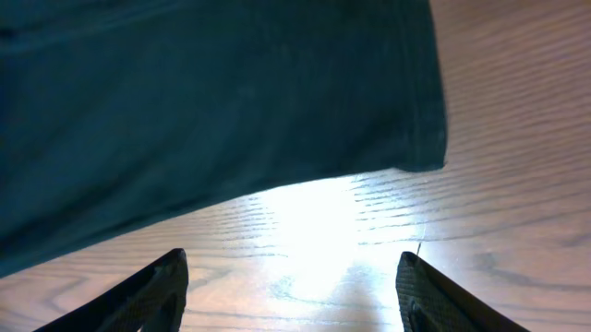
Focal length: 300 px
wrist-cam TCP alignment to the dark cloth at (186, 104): Left by 0.079 metres / up by 0.020 metres.
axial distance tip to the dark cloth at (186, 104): 0.146 metres.
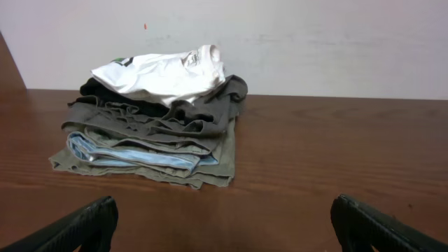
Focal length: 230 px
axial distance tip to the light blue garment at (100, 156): 0.205 metres.
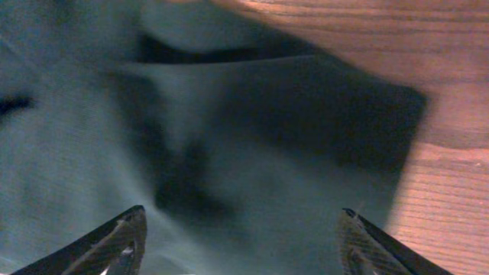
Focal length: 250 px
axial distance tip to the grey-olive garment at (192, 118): 0.082 metres.
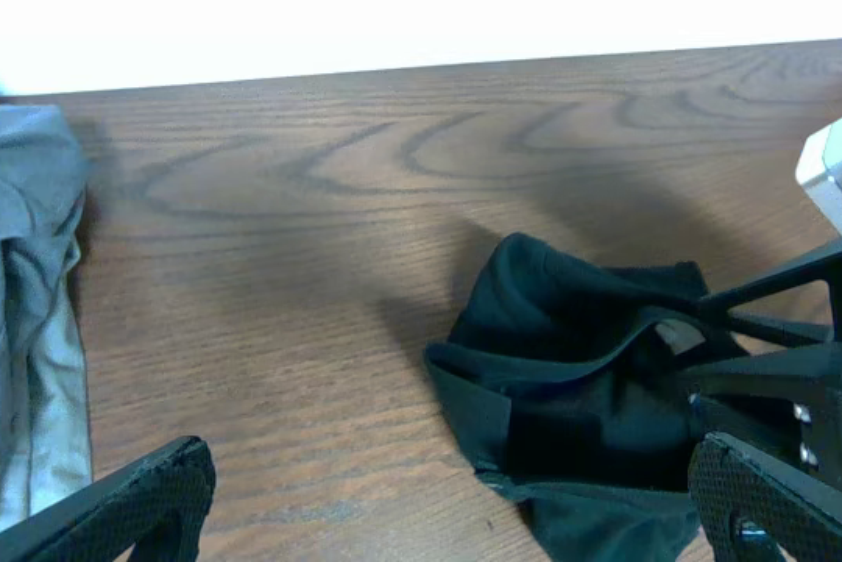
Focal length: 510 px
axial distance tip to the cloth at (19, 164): 0.189 metres.
